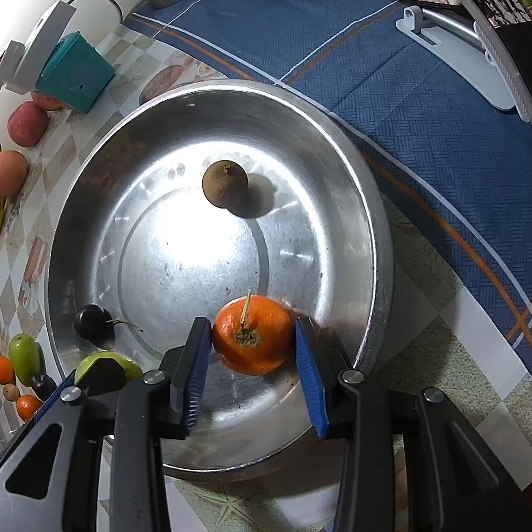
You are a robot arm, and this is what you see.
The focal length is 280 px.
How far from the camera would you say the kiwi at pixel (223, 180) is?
142 mm
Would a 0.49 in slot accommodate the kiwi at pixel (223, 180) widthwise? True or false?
False
